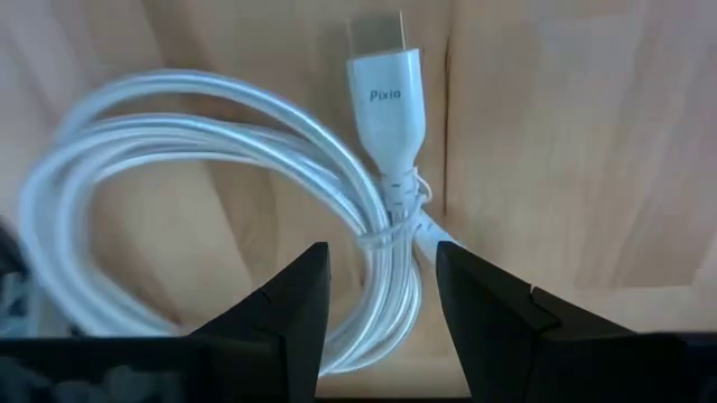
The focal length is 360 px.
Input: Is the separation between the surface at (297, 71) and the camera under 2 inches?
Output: No
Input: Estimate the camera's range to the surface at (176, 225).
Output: 5.6 inches
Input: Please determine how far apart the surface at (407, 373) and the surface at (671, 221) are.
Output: 5.0 inches
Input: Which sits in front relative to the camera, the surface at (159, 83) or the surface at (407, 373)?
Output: The surface at (159, 83)
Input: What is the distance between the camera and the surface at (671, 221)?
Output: 4.8 inches
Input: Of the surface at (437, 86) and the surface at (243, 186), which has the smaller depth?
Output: The surface at (437, 86)
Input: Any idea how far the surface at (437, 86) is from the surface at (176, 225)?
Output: 4.3 inches
